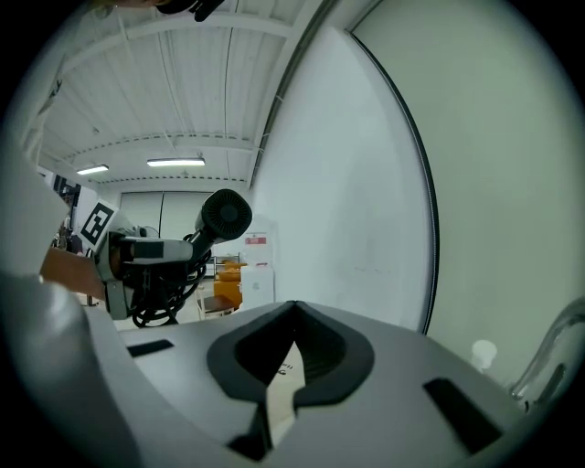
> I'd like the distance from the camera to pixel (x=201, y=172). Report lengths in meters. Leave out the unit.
3.28
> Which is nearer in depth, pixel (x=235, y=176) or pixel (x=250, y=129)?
pixel (x=250, y=129)
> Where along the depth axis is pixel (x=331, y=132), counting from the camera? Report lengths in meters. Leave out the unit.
0.48
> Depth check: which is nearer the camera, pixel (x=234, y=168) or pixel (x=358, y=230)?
pixel (x=358, y=230)
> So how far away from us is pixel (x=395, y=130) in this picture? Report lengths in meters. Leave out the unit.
0.24
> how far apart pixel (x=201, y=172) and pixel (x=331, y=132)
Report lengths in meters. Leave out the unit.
4.18
